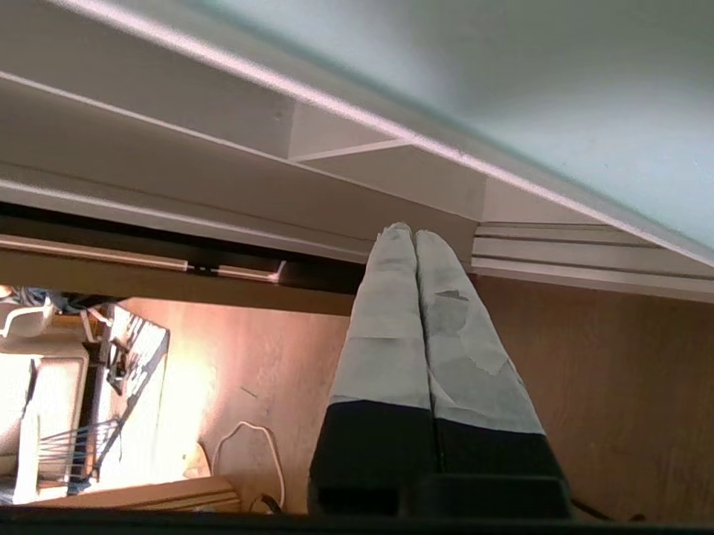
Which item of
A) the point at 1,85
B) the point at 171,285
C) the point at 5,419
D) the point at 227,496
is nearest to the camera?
the point at 1,85

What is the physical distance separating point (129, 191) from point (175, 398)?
2.05m

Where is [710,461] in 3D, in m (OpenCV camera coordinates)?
(0.499, 0.274, 0.653)

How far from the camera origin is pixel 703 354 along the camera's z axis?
0.68 m

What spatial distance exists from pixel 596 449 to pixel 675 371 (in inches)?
7.20

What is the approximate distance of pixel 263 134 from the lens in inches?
25.84

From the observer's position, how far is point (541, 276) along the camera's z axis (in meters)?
0.79

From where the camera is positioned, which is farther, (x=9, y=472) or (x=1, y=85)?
(x=9, y=472)

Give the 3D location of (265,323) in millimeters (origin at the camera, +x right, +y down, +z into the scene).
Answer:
(-335, 207, 1764)

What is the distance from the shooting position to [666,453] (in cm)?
69.7

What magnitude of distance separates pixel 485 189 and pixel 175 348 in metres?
2.07

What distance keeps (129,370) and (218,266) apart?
2.60 m

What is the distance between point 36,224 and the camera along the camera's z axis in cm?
74.0

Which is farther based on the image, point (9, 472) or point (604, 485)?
point (9, 472)

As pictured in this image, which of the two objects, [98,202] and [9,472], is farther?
[9,472]

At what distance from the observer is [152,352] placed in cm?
274.5

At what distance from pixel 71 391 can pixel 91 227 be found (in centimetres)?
304.8

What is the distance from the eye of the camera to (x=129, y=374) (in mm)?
3030

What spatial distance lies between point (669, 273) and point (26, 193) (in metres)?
0.81

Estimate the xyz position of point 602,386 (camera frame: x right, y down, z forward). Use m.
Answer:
(0.412, 0.201, 0.786)

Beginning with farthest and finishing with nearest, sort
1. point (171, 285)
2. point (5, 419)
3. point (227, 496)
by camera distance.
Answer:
point (5, 419), point (227, 496), point (171, 285)

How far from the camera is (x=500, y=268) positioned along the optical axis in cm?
84.6

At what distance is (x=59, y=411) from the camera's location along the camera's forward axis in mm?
3218
